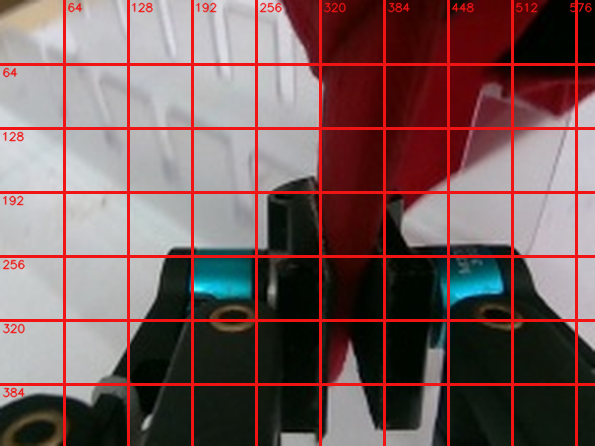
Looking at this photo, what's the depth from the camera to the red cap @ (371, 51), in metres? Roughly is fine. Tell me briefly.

I'd say 0.07 metres.

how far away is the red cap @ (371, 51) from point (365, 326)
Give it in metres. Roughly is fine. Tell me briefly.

Estimated: 0.04 metres.

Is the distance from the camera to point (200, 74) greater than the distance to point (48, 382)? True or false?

true

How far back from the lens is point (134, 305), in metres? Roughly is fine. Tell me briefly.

It's roughly 0.22 metres from the lens.

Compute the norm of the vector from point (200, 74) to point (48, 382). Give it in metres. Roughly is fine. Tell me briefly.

0.17 metres or so.

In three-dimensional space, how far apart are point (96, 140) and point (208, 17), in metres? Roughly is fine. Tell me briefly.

Around 0.07 metres.

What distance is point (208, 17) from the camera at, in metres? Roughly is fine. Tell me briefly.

Roughly 0.25 metres.

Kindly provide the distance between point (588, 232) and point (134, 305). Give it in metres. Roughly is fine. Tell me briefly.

Approximately 0.17 metres.

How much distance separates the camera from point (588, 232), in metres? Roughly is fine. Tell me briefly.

It's roughly 0.22 metres from the lens.

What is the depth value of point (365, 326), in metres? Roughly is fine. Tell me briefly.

It's roughly 0.09 metres from the lens.

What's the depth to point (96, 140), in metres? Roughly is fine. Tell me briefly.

Around 0.25 metres.

